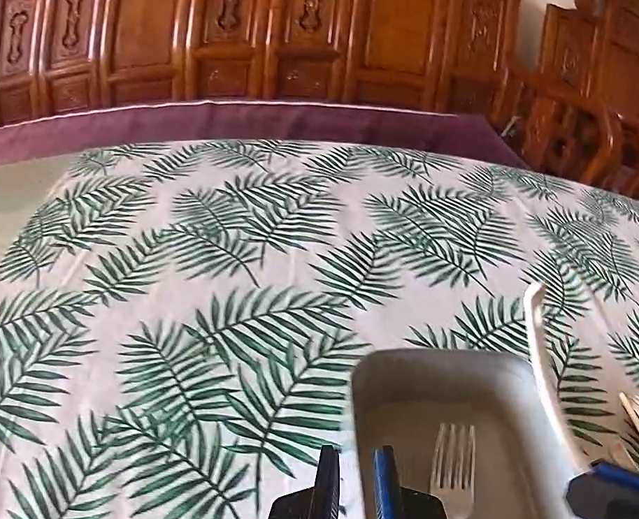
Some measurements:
Estimate the true distance between the spot at 479,28 and the spot at 103,268. Measure in cm. Roughly is fine.
=> 121 centimetres.
How far would I have to move to get from the spot at 413,195 to the spot at 384,12 in a straight line? Measure in cm. Roughly is fine.
=> 86 centimetres.
Tell me how far into the scene the spot at 479,28 sits, measured from the camera. Measure in cm. Roughly is fine.
=> 109 centimetres.
Of the spot at 70,502 and the spot at 384,12, which is a longer way from the camera?
=> The spot at 384,12.
Give the depth of the spot at 257,421 relative to the camera. Measure in cm. Roughly is fine.
=> 25 centimetres.
How distant is the spot at 257,421 from the spot at 500,441? Measure in cm. Roughly is fine.
=> 16 centimetres.
How far does the spot at 413,195 lie from the point of view of this shot? Measure in cm. Roughly is fine.
=> 50 centimetres.
How far back from the lens is the spot at 103,268? Measure in cm. Roughly is fine.
=> 36 centimetres.
